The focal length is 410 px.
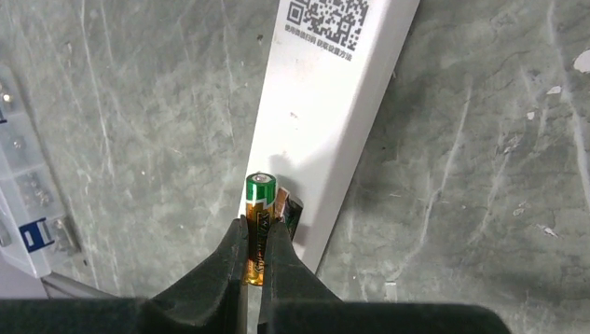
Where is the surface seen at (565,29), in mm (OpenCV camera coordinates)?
(64, -33, 99)

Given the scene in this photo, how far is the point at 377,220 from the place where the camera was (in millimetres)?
152

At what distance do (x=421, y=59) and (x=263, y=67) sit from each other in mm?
66

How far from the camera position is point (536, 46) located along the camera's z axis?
10.4 cm

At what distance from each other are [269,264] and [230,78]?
0.103 meters

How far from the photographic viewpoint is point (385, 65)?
11.7 centimetres

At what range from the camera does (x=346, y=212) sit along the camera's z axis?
0.160 m

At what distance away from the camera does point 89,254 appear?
1.249 ft

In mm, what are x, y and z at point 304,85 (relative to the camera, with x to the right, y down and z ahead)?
(3, -25, 126)

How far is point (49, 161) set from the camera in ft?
1.216

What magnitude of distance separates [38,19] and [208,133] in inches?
7.54

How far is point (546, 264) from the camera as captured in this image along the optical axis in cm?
11.8

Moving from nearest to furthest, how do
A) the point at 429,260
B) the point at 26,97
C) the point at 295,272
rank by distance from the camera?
the point at 295,272 → the point at 429,260 → the point at 26,97

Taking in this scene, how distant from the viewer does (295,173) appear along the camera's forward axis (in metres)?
0.142

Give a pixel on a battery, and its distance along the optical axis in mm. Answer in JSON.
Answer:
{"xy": [259, 212], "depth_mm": 139}

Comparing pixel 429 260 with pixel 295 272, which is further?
pixel 429 260

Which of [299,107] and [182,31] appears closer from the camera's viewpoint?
[299,107]
